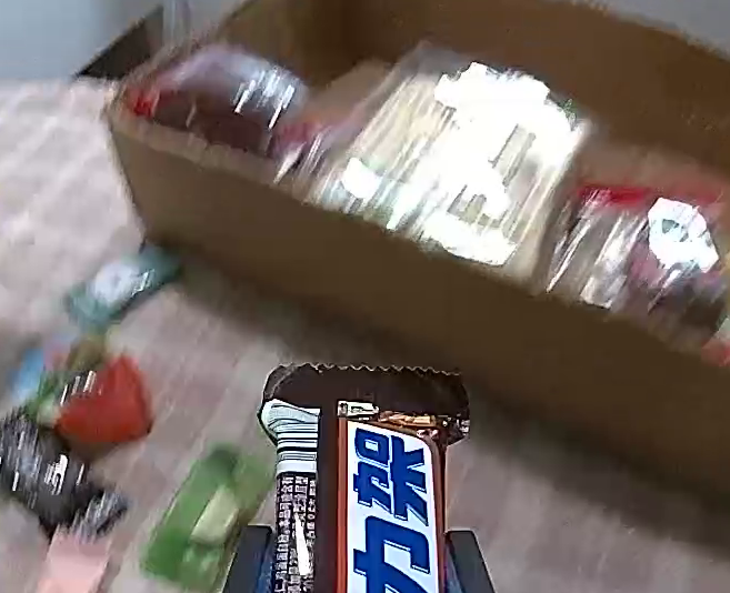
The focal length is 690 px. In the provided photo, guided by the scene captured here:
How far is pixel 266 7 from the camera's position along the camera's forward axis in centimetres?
29.5

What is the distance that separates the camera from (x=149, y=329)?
0.243m

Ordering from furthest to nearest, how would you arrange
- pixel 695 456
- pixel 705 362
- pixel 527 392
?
1. pixel 527 392
2. pixel 695 456
3. pixel 705 362

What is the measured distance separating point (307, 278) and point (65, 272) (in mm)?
114

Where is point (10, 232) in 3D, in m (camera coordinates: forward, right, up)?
(0.290, -0.165, 0.033)

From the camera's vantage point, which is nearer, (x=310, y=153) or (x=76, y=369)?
(x=76, y=369)

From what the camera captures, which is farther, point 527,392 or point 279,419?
point 527,392

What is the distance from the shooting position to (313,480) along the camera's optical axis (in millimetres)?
110

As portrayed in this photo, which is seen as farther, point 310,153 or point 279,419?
point 310,153

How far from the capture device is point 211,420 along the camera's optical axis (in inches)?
8.47

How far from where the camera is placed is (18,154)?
1.097ft

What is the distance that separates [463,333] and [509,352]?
0.048 ft

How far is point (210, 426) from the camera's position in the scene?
0.700ft

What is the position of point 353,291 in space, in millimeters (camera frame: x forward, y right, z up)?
(213, -3, 2)

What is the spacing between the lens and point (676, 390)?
159 mm

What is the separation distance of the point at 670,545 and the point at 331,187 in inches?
6.16

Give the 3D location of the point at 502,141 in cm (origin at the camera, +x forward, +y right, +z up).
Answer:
(23.9, 4.9, 5.6)

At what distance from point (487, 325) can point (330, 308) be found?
6.4 cm

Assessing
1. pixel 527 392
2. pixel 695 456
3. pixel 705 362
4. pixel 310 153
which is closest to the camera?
pixel 705 362

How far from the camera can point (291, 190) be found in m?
0.191

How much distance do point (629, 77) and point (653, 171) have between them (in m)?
0.044

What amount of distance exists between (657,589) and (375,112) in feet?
0.619

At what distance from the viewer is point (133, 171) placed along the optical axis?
0.243 metres
